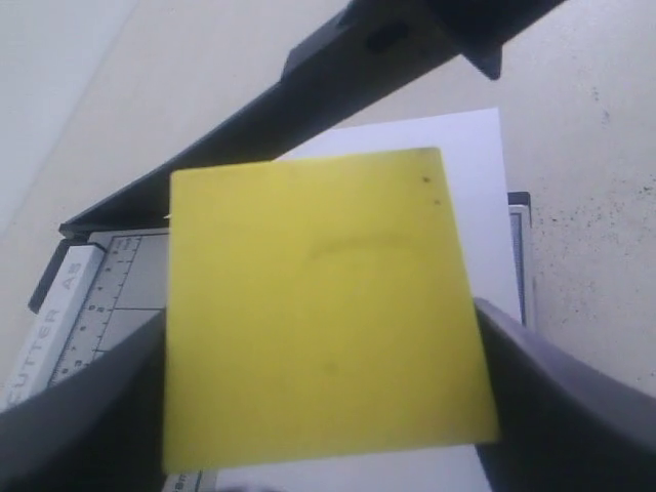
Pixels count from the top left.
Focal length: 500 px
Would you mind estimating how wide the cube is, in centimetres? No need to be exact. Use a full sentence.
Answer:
The cube has a width of 6cm.
